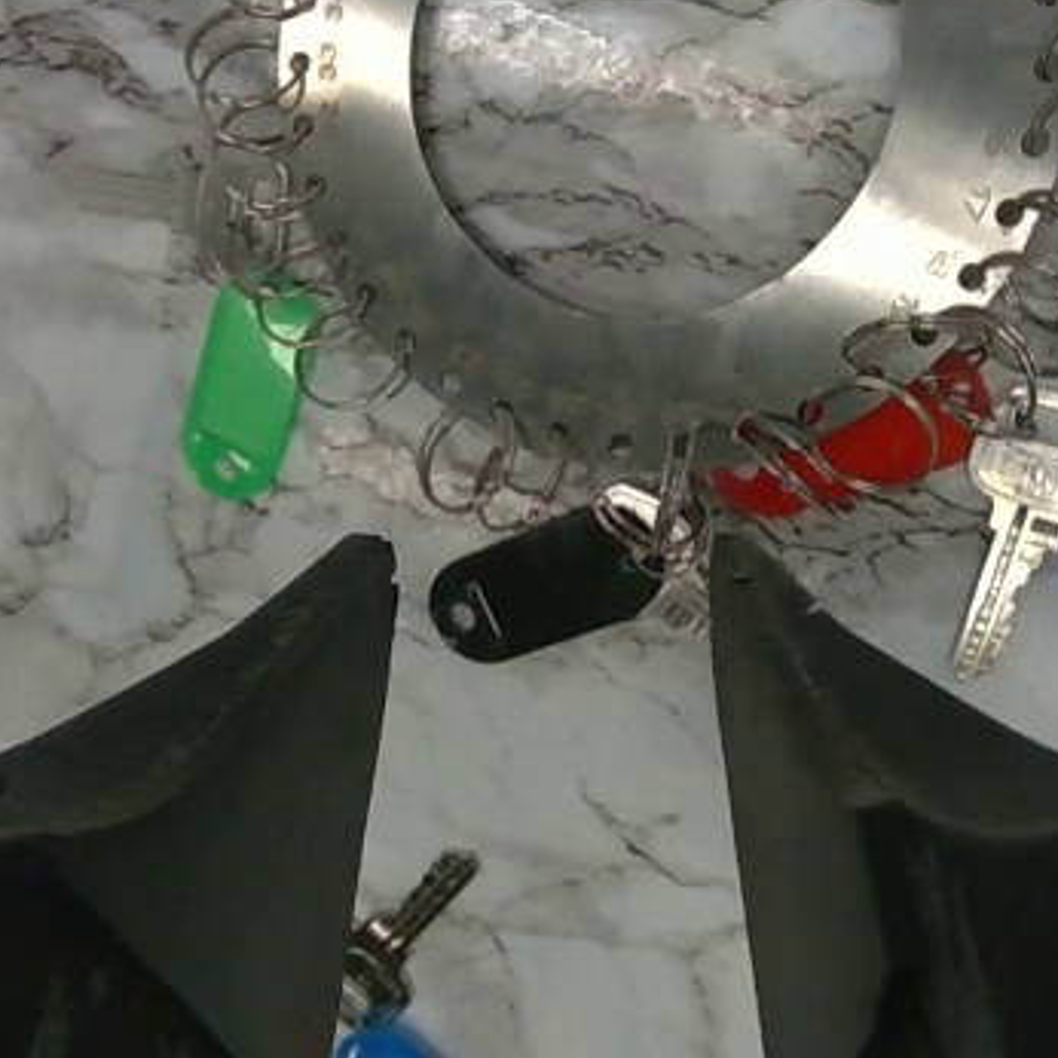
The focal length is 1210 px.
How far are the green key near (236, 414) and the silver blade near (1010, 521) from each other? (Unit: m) Around 0.148 m.
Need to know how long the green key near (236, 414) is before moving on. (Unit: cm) Roughly 4.6 cm.
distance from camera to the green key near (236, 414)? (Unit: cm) It's about 24.1 cm away.
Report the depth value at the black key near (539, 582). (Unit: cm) About 22.4 cm.
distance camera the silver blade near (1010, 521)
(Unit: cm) Depth: 20.1 cm.
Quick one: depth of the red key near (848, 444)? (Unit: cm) Maybe 20.2 cm.
